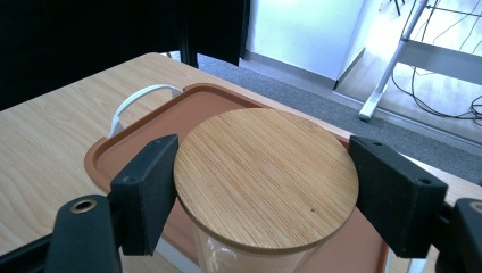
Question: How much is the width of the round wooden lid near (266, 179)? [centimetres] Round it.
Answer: 5 centimetres

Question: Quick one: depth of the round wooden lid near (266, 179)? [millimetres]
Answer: 74 millimetres

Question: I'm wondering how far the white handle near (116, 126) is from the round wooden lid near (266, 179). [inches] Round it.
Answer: 8 inches

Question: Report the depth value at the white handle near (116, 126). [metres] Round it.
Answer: 0.24 metres

